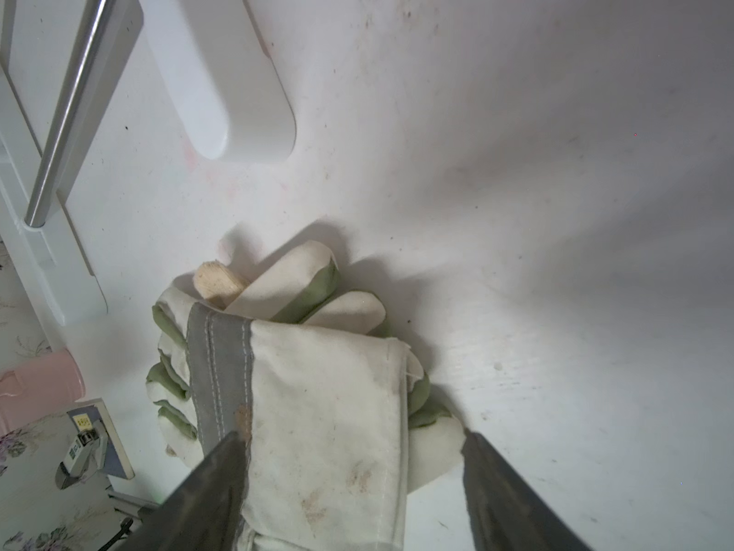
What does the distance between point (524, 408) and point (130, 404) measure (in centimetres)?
49.6

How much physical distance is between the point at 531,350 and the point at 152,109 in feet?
0.930

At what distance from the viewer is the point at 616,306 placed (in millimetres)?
117

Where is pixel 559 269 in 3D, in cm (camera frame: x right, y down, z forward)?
(7.2, -0.2, 12.2)

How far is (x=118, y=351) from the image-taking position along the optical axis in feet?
1.266

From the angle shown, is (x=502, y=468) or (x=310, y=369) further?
(x=310, y=369)

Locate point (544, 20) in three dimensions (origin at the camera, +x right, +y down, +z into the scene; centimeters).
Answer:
(5.8, -7.8, 10.5)

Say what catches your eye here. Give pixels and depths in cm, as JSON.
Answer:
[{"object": "off-white canvas glove", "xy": [325, 406], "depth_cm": 14.8}]

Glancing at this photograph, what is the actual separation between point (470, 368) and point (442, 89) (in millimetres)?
113

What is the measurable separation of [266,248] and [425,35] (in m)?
0.132

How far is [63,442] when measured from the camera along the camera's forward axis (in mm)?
604

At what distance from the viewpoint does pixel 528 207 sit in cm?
12.1

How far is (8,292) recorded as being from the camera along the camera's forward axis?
600mm

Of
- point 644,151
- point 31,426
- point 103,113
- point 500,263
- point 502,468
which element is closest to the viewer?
point 502,468

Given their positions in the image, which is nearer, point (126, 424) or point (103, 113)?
point (103, 113)

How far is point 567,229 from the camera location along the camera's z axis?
0.384ft

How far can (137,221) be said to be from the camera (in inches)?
10.69

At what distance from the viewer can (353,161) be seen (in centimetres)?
15.0
